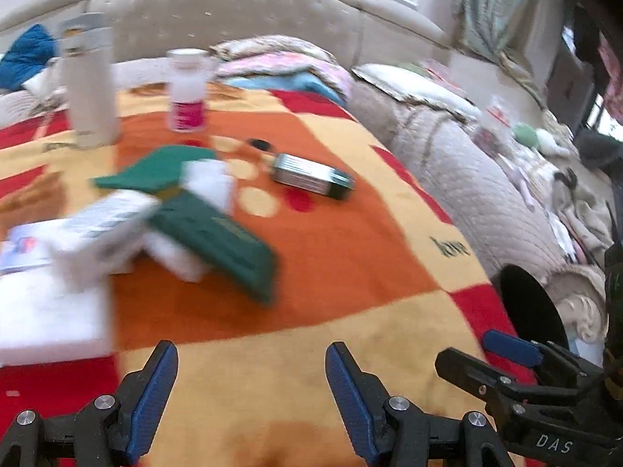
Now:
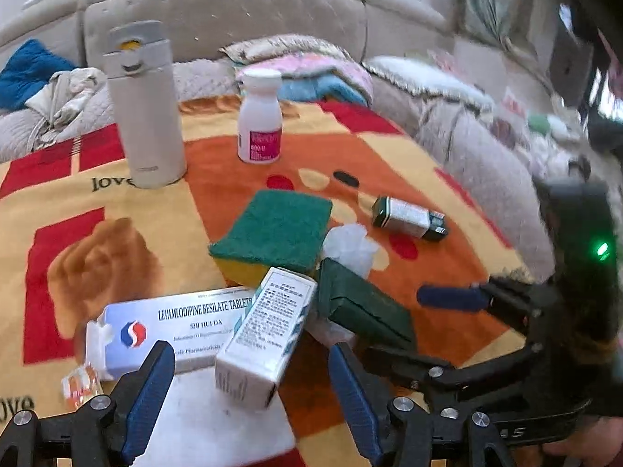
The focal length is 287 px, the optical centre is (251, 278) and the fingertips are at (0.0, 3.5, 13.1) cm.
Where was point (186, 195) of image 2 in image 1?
[108, 153]
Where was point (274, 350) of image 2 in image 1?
[79, 233]
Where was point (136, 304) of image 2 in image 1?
[35, 225]
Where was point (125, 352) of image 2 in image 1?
[16, 257]
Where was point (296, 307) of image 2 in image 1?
[118, 210]
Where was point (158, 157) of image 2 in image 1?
[92, 122]
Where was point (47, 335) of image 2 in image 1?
out of view
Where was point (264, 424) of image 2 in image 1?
[78, 310]
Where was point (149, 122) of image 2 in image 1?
[86, 94]
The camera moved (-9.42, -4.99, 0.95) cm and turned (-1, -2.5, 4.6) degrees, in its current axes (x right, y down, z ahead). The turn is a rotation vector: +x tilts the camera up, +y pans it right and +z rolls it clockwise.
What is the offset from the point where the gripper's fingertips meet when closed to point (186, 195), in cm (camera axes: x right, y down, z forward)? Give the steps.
Match in image 1: (108, 153)
Lens distortion: too large to triangulate
Depth ≈ 26.7 cm
Right of the camera ≈ -6.3 cm
Down from the camera ≈ -8.1 cm
Offset = (right, down, depth) − fingertips = (-6.3, -8.1, 26.7) − (0.0, 3.5, 13.1) = (-6.3, -11.6, 13.6) cm
If I closed now, would that point be between the fingertips? no
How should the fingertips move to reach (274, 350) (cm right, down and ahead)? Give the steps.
Match in image 1: (79, 233)
Lens distortion: too large to triangulate
Depth ≈ 12.1 cm
Right of the camera = (x − centre x) × depth ÷ focal length = (274 − 251) × 12.1 ÷ 287 = 1.0 cm
Down from the camera = (y − centre y) × depth ÷ focal length = (350 − 278) × 12.1 ÷ 287 = 3.0 cm
Offset = (right, down, depth) − fingertips = (1.0, 3.0, 12.1) − (0.0, 3.5, 13.1) = (1.0, -0.5, -1.0) cm
If I closed now, would that point be between the fingertips? yes
